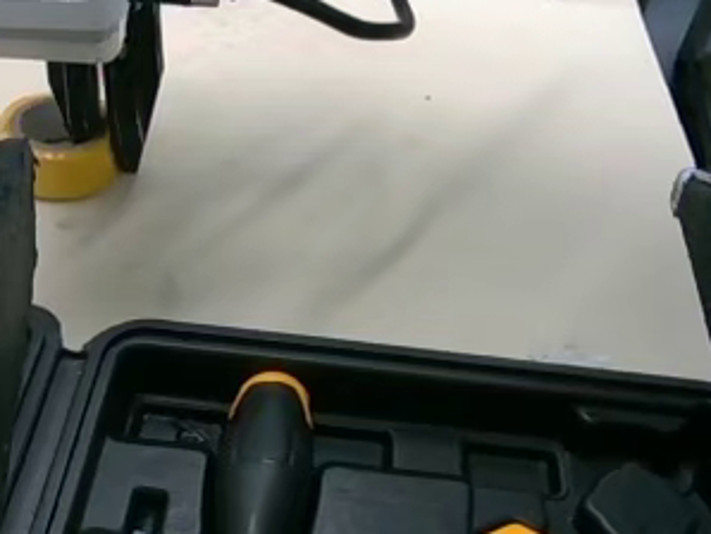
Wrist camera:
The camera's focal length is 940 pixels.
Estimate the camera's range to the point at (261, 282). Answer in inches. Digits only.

13.9

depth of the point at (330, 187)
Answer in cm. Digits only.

40.8

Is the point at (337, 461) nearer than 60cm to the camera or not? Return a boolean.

true

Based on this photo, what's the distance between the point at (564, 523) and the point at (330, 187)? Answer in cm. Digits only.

19.1

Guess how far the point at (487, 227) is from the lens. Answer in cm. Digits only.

39.5

